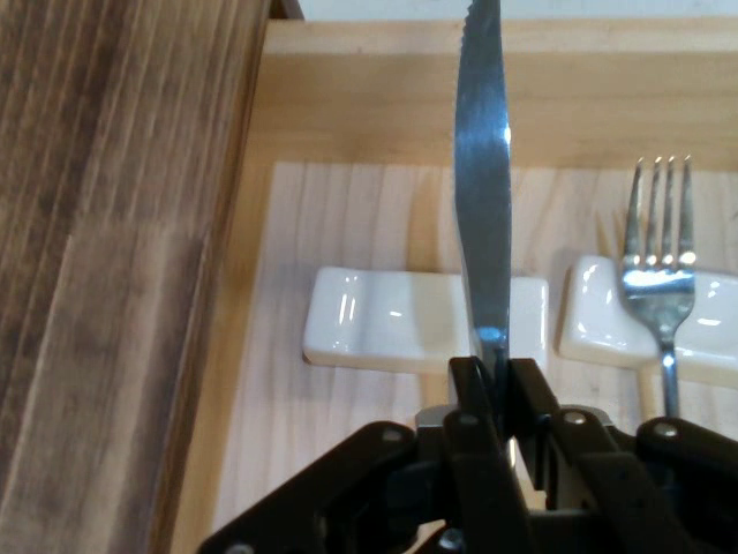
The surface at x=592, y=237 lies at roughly 318 millimetres from the camera.
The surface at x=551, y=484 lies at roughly 137 millimetres from the camera.
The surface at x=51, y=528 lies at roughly 204 millimetres from the camera.
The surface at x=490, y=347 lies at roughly 178 millimetres from the camera.
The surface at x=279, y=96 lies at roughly 299 millimetres from the camera.
